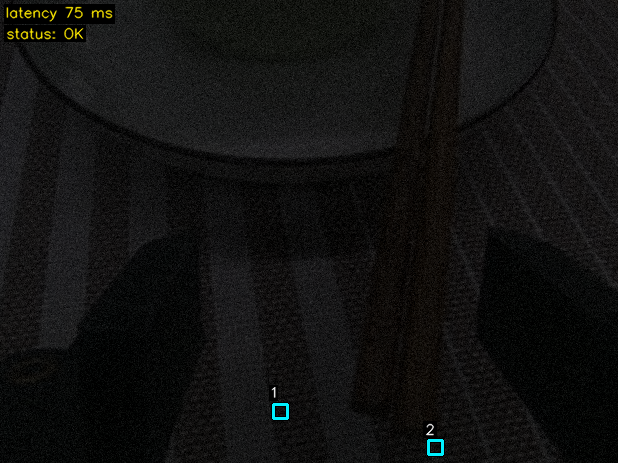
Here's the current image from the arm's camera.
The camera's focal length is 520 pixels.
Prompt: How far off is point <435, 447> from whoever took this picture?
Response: 11.9 cm

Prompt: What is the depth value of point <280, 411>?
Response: 12.1 cm

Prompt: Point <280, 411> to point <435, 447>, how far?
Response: 3.6 cm

